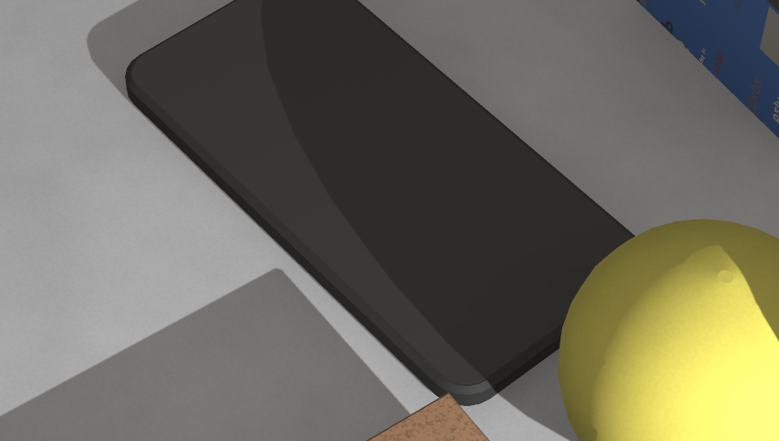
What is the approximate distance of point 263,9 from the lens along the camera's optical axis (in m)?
0.566

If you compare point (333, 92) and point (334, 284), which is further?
point (333, 92)

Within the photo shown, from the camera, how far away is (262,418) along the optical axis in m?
0.491

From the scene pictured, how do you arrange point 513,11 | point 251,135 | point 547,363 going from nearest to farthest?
point 547,363 < point 251,135 < point 513,11

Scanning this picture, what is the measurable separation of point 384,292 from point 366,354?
0.052 ft

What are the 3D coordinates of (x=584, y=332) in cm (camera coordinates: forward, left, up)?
(44.8, -4.3, -2.5)

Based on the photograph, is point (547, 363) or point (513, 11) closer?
point (547, 363)

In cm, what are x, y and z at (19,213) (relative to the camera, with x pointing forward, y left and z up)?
(53.0, 9.7, 0.2)

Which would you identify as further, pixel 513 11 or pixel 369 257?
pixel 513 11

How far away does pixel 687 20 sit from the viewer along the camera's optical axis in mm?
562

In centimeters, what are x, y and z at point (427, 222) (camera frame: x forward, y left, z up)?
(52.0, -1.0, -0.1)

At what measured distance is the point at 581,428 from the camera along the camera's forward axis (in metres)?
0.453

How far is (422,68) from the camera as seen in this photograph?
1.815 feet

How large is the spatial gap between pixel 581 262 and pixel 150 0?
154 millimetres

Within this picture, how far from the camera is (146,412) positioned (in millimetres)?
492

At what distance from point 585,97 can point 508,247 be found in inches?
2.53

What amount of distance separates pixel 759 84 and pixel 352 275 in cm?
12.6

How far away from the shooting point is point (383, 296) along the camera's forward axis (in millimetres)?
505

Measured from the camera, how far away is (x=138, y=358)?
50.2 cm

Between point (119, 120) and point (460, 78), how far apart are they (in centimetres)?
9.5

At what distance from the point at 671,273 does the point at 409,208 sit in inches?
3.99

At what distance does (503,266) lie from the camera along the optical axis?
1.676 feet

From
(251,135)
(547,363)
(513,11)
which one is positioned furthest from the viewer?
(513,11)
